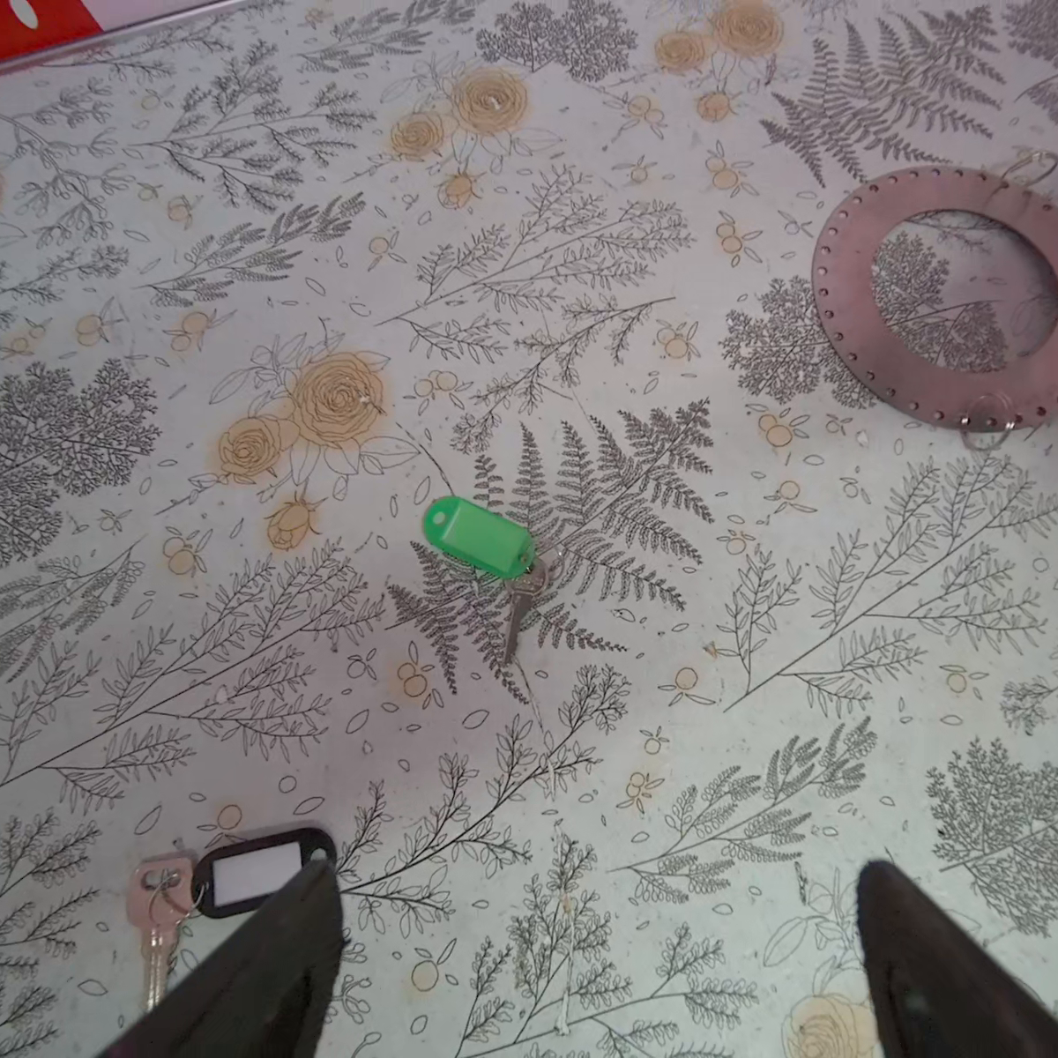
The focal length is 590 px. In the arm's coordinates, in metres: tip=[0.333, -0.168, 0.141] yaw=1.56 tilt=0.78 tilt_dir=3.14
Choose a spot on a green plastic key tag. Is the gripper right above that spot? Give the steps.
Green plastic key tag: at (466, 531)
Where the gripper would land: (599, 820)
Error right in the image ≈ -0.054 m
Error up in the image ≈ 0.104 m
Image right, in the arm's axes = (cos(yaw), sin(yaw)) = (cos(1.56), sin(1.56)) = (0.011, 1.000)
Image up, in the arm's axes = (-sin(yaw), cos(yaw)) = (-1.000, 0.011)
Move = error right × image right + error up × image up = -0.054 × (0.011, 1.000) + 0.104 × (-1.000, 0.011) = (-0.105, -0.053) m
Goal = tip + move = (0.333, -0.168) + (-0.105, -0.053) = (0.228, -0.221) m
Distance to move = √((-0.105)² + (-0.053)²) = 0.118 m
Lined up (within 0.02 m)? 0.118 ≥ 0.02, so no
